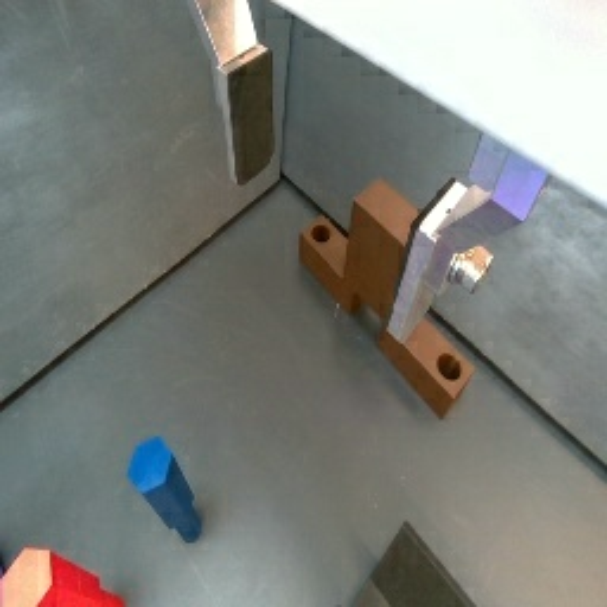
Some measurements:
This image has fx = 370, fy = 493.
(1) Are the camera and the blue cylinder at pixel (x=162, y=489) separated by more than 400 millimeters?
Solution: no
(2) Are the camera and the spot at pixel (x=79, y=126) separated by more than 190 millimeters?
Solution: yes
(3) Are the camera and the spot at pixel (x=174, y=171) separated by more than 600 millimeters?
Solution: no
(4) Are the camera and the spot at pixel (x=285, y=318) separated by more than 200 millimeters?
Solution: yes
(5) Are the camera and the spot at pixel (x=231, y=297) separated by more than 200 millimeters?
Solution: yes
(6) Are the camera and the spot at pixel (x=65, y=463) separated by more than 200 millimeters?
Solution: yes
